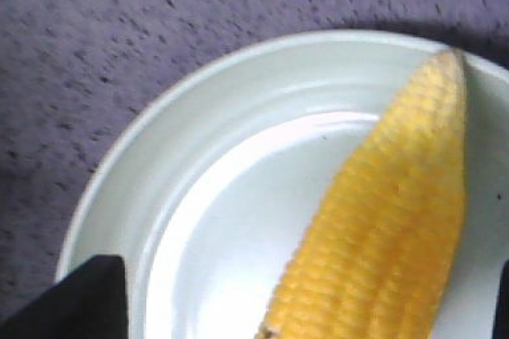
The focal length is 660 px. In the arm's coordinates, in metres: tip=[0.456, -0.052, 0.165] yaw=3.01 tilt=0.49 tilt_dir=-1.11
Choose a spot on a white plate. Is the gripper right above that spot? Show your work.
White plate: at (205, 194)
Spot straight below the gripper: (376, 261)
Error right in the image ~ -0.068 m
Error up in the image ~ 0.013 m
Image right, in the arm's axes = (cos(yaw), sin(yaw)) = (cos(3.01), sin(3.01)) = (-0.991, 0.131)
Image up, in the arm's axes = (-sin(yaw), cos(yaw)) = (-0.131, -0.991)
Move = error right * image right + error up * image up = -0.068 * (-0.991, 0.131) + 0.013 * (-0.131, -0.991) = (0.066, -0.022) m
Goal = tip + move = (0.456, -0.052) + (0.066, -0.022) = (0.522, -0.074) m
Length of the move = sqrt(0.066**2 + (-0.022)**2) = 0.070 m
Lined up (within 0.02 m)? 0.070 >= 0.02, so no
